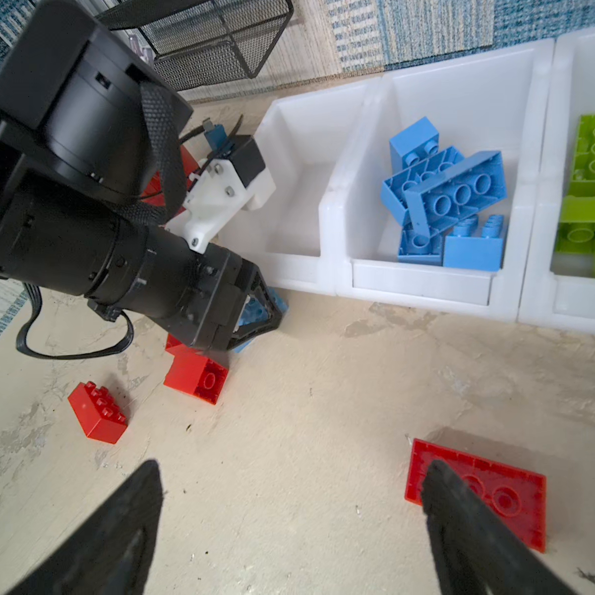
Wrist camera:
- Which direction, right or left, takes the gripper closer to the red lego @ (98, 414)?
- Left.
- Given the red lego @ (98, 414), is the blue brick @ (455, 193) left or right of it in the image?
- Right.
- Relative to where the blue brick @ (455, 193) is in the frame, is the red lego @ (98, 414) up or down?
- Down.
